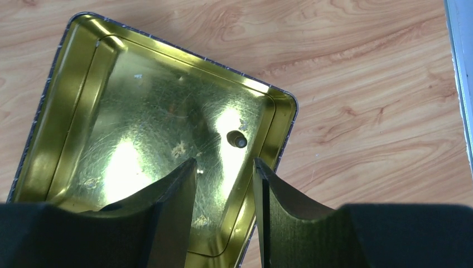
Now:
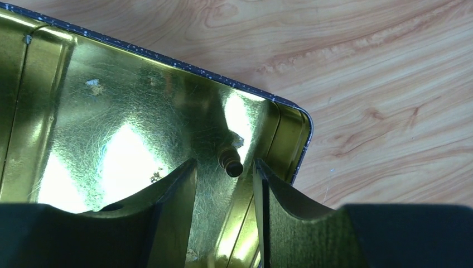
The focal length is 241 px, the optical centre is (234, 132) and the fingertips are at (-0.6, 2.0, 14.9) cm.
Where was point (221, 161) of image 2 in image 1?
[229, 140]
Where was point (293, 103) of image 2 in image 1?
[283, 90]
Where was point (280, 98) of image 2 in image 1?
[275, 87]
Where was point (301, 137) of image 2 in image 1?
[290, 117]
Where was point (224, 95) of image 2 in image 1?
[234, 90]
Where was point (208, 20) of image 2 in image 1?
[223, 36]
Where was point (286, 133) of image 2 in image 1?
[280, 118]
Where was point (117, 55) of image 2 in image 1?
[158, 57]
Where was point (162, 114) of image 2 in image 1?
[186, 102]
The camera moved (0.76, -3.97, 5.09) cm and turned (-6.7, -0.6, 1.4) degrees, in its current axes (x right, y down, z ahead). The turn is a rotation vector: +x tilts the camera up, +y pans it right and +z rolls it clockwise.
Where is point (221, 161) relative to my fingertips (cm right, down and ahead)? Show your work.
Same point in image 1: (229, 140)
Lens distortion: small
Corrected for the turn = (229, 140) rotated by (6.7, 0.6, -1.4) degrees = (231, 112)
Shift in y = 112 − 161 = -49 px
Pixels from centre = 112 − 132 = -20 px
Depth = (focal length × move down − pixels from centre × move ahead) / shift = (241 × (-3.97) − (-20) × 5.09) / (-49) = (-956.77 − (-101.8)) / (-49) = -854.97 / (-49) = 17.4 cm
Right of the camera = (x − centre x) × depth / focal length = (221 − 234) × 17.4 / 241 = -0.9 cm
Down from the camera = (y − centre y) × depth / focal length = (161 − 132) × 17.4 / 241 = 2.1 cm
From the fingertips = (right, down, depth) − fingertips = (-0.9, 2.1, 17.4) − (-0.6, 2.0, 14.9) = (-0.3, 0.1, 2.5) cm
Between the fingers? no
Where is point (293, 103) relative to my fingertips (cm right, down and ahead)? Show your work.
Same point in image 1: (283, 90)
Lens distortion: small
Corrected for the turn = (283, 90) rotated by (6.7, 0.6, -1.4) degrees = (286, 59)
Shift in y = 59 − 103 = -44 px
Pixels from centre = 59 − 132 = -73 px
Depth = (focal length × move down − pixels from centre × move ahead) / shift = (241 × (-3.97) − (-73) × 5.09) / (-44) = (-956.77 − (-371.57)) / (-44) = -585.2 / (-44) = 13.3 cm
Right of the camera = (x − centre x) × depth / focal length = (293 − 234) × 13.3 / 241 = 3.3 cm
Down from the camera = (y − centre y) × depth / focal length = (103 − 132) × 13.3 / 241 = -1.6 cm
From the fingertips = (right, down, depth) − fingertips = (3.3, -1.6, 13.3) − (-0.6, 2.0, 14.9) = (3.9, -3.6, -1.6) cm
Between the fingers? no
